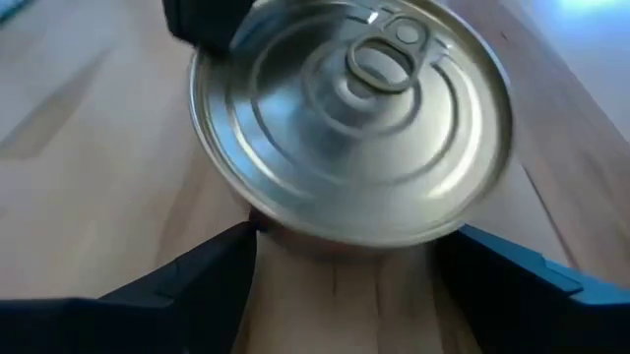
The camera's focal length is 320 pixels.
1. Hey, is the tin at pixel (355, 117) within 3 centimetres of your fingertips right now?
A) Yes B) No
B)
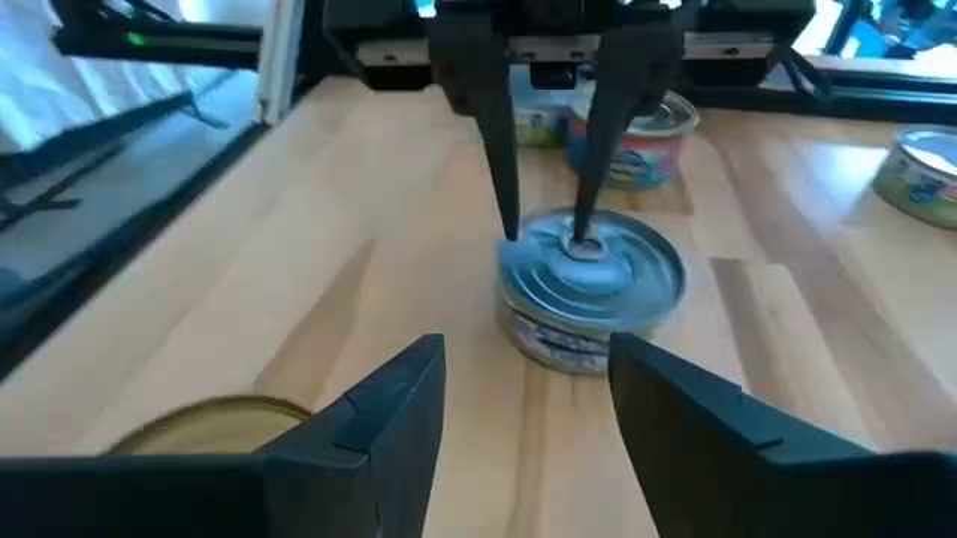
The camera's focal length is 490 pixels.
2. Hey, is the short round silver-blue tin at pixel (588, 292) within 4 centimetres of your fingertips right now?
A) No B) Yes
A)
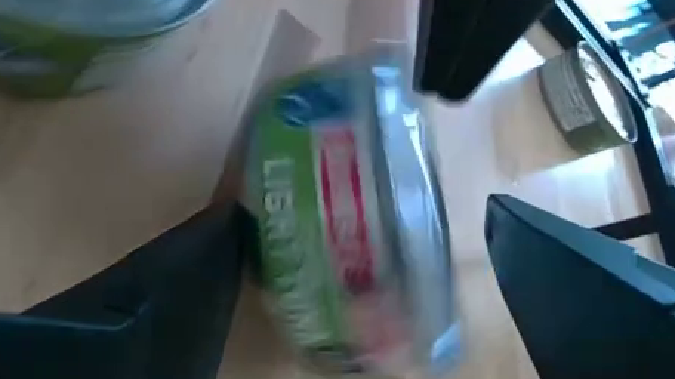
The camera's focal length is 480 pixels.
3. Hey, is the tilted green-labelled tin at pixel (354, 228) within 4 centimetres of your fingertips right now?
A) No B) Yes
B)
